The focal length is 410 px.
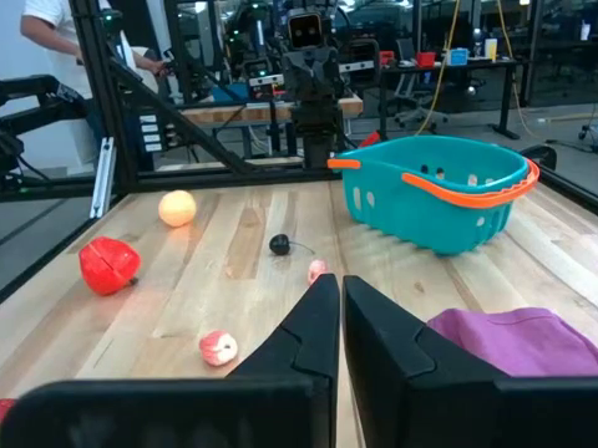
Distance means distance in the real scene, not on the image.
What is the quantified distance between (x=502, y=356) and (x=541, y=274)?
0.568 ft

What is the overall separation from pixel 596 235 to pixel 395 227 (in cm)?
24.6

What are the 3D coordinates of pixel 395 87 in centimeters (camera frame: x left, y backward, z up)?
(-115.5, -478.2, 162.9)

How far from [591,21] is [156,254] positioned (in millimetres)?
5178

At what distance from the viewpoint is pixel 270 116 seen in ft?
5.629

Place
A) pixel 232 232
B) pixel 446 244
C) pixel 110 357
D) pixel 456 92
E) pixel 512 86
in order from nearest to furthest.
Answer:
pixel 110 357, pixel 446 244, pixel 232 232, pixel 512 86, pixel 456 92

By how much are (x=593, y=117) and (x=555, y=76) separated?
65.4cm

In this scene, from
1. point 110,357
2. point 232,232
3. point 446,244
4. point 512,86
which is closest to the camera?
point 110,357

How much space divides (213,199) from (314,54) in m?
0.296

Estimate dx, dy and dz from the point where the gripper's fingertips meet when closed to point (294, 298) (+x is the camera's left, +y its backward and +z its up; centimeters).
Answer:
(1.8, -30.2, -5.7)

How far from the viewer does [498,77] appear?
477.8 cm

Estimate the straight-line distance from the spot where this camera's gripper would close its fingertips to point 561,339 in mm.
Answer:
283

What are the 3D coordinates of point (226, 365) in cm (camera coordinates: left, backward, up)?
(5.9, -33.0, -11.4)

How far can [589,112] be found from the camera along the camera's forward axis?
184.21 inches

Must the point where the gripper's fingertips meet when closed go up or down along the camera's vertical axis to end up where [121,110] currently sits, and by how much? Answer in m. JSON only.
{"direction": "up", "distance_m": 0.216}

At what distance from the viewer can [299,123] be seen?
2.354 feet

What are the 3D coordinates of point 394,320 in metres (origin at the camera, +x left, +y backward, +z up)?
(-0.018, -0.076, -0.018)

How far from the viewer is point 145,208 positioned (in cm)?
68.5

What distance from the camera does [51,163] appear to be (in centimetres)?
389.0

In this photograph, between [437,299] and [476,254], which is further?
[476,254]

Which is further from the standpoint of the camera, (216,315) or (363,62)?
(363,62)

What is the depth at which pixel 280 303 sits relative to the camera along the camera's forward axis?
40.6 cm

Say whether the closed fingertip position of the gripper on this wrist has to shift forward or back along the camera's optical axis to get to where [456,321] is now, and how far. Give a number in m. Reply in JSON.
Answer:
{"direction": "forward", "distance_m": 0.192}

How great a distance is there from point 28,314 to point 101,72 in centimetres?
43.4

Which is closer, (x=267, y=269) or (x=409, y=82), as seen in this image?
(x=267, y=269)

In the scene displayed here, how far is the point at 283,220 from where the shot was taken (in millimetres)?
597

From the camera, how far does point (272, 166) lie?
2.628 feet
